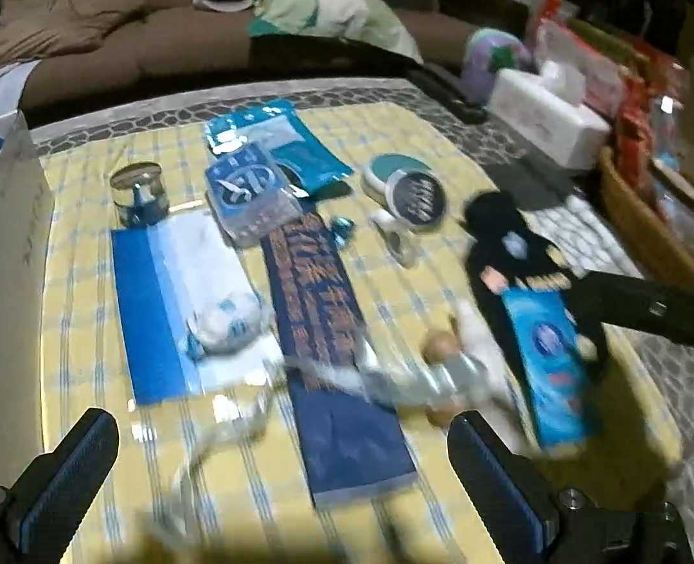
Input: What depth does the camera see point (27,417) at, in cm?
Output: 16.1 cm.
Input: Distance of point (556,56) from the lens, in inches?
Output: Maybe 19.3 in.
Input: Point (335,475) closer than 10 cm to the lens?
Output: No.
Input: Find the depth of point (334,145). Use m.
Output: Approximately 0.428 m.
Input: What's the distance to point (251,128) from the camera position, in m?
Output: About 0.392 m.
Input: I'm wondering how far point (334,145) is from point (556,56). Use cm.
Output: roughly 41.0 cm
